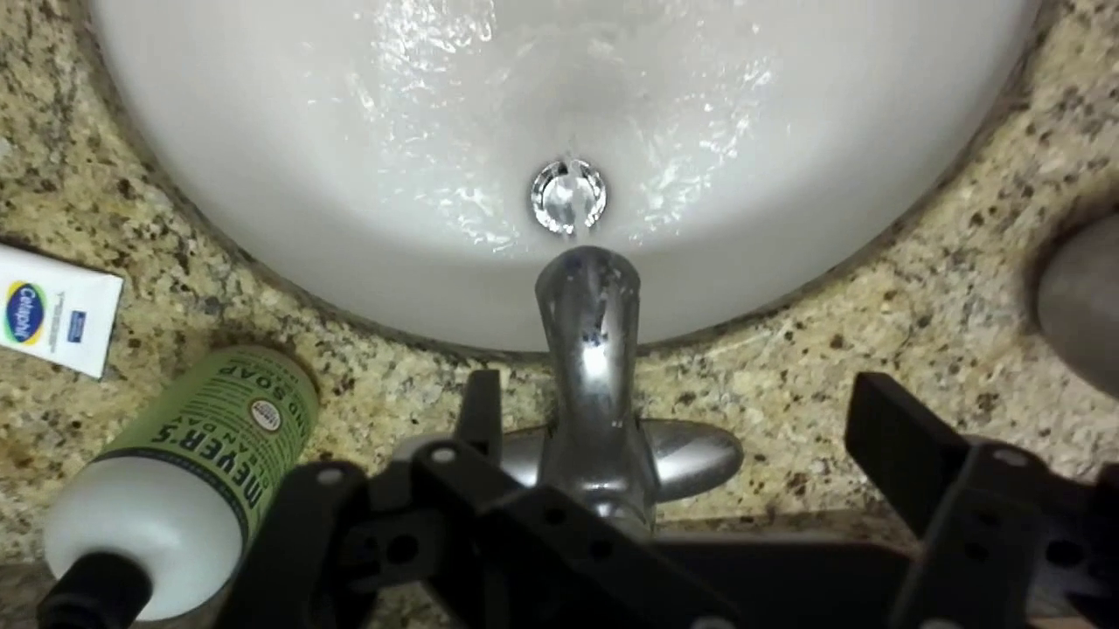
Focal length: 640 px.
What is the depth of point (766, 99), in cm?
28.6
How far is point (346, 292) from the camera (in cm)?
32.4
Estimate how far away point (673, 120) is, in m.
0.291
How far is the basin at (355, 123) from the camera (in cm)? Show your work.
Real span ≈ 35.7 cm
Edges: (170, 175), (941, 175)
Span in the image = 941 - 170 = 771 px
Distance from the camera = focal length · real span / span in the image = 640 · 35.7 / 771 = 29.6 cm
